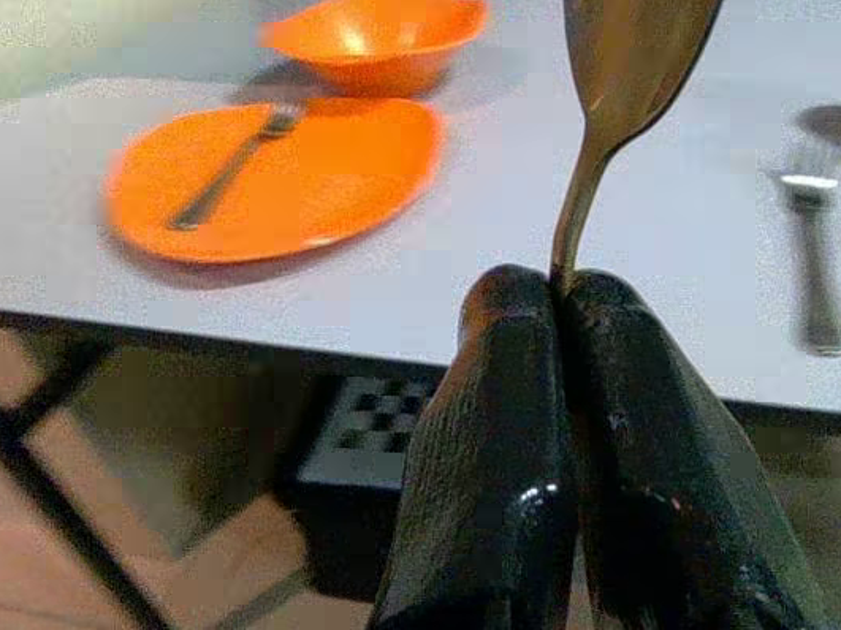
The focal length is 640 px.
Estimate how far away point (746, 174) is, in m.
0.414
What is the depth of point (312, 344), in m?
0.304
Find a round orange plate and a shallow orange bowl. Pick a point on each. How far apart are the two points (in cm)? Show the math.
Round orange plate: at (317, 185), depth ≈ 42.3 cm
Shallow orange bowl: at (369, 37), depth ≈ 61.5 cm
Difference across the image ≈ 16.0 cm
Depth difference = 61.5 - 42.3 = 19.2 cm
Distance = √(difference across the image² + depth difference²) = √(16.0² + 19.2²) = 25.0 cm
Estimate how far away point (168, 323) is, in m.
0.324
